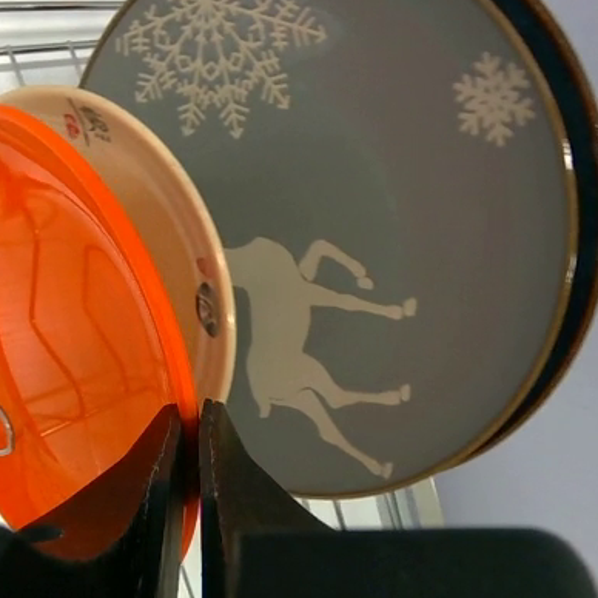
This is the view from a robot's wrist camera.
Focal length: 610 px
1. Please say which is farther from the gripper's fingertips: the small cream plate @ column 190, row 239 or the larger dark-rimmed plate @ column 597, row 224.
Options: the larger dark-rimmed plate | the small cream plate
the larger dark-rimmed plate
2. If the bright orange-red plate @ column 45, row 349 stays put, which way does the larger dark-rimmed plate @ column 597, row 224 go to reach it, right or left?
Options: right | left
left
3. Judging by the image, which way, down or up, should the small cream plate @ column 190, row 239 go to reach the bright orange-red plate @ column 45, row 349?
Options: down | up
down
